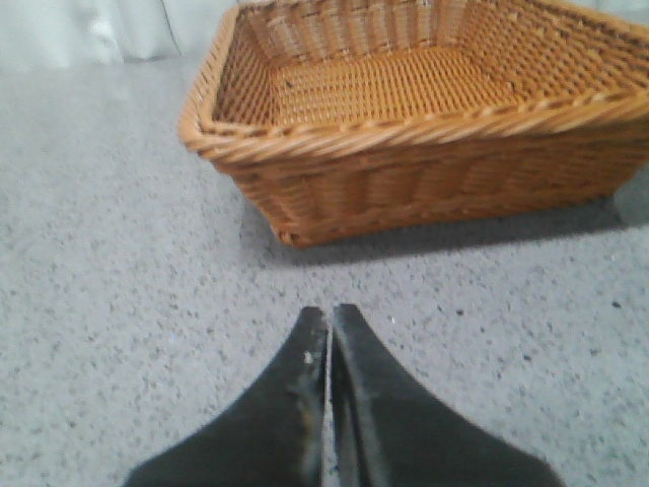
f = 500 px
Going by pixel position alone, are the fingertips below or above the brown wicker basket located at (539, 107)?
In the shot, the fingertips are below the brown wicker basket located at (539, 107).
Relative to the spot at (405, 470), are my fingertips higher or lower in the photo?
In the photo, the fingertips appear higher than the spot at (405, 470).
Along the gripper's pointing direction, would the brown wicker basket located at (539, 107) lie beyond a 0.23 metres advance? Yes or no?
no
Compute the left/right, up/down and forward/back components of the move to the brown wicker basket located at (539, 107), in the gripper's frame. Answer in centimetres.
It's 8.2 centimetres right, 4.6 centimetres up and 9.3 centimetres forward.
